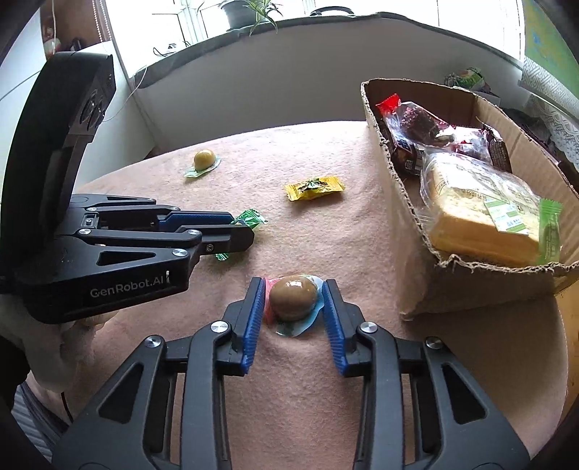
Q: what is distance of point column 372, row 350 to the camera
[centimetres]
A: 6.6 centimetres
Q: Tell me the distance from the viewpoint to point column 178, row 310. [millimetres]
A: 132 millimetres
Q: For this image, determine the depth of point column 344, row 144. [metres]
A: 0.230 metres
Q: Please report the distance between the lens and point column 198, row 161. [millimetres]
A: 239 millimetres
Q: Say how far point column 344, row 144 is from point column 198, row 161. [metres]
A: 0.168 metres
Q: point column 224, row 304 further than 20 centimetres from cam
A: no
